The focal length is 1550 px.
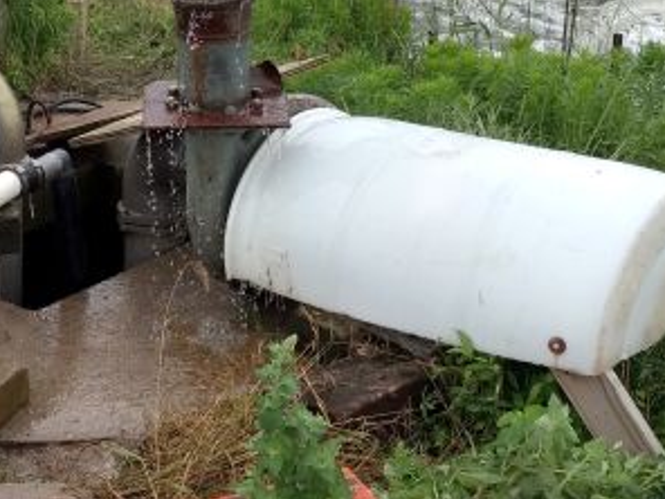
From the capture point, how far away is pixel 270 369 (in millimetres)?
2544

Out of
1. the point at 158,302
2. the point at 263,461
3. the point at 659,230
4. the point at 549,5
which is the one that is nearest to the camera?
the point at 263,461

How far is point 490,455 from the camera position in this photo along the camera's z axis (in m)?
2.83

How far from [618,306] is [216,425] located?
2.88 ft

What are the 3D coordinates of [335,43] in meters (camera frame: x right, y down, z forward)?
(0.01, -0.76, 5.69)

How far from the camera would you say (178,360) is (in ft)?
12.1

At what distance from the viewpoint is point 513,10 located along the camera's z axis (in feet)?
27.9

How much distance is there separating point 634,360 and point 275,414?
147cm

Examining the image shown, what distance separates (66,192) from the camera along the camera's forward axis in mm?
4560

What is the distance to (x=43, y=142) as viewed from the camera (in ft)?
15.4

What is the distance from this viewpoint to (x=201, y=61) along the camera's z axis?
3499 mm

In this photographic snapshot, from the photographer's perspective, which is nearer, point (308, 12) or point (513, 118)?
point (513, 118)

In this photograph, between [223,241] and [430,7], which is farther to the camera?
[430,7]

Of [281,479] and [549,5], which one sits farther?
[549,5]

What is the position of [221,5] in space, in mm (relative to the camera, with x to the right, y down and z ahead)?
(-245, -539, 3393)

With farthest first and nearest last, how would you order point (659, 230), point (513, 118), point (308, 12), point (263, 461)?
1. point (308, 12)
2. point (513, 118)
3. point (659, 230)
4. point (263, 461)

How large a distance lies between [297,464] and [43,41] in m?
3.32

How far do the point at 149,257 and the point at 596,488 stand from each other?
2.02 meters

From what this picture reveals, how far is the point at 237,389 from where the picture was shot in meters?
3.48

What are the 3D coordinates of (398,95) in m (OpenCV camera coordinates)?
(0.20, -0.46, 4.63)

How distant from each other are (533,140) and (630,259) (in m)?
1.48

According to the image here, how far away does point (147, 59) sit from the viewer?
5863mm

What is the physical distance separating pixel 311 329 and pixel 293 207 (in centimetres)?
36
